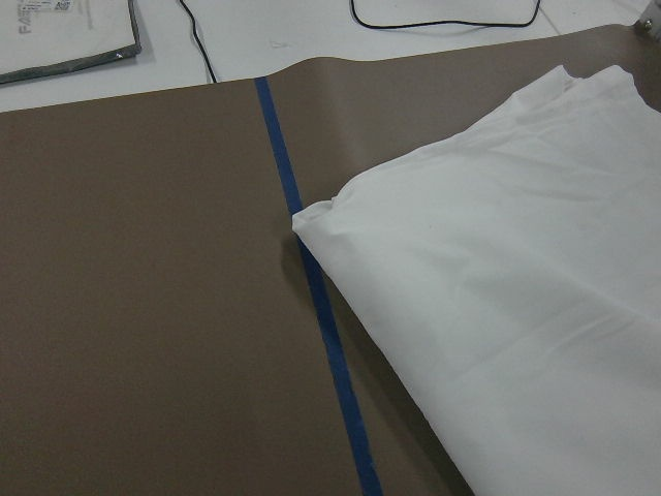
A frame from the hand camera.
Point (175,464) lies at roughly 255 millimeters from the camera.
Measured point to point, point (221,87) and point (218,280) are 175 millimeters apart.
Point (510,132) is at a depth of 384 millimeters.
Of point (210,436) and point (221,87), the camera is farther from point (221,87).
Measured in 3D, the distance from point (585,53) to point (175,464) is 469 millimeters.
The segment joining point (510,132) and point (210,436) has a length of 311 millimeters.
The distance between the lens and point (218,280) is 309 millimeters.
